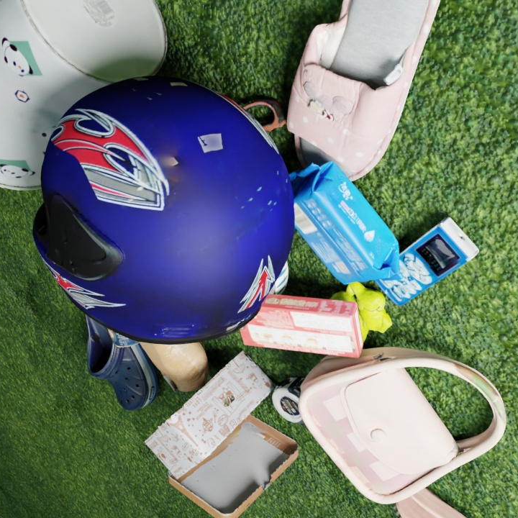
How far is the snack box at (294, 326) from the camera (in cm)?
80.4
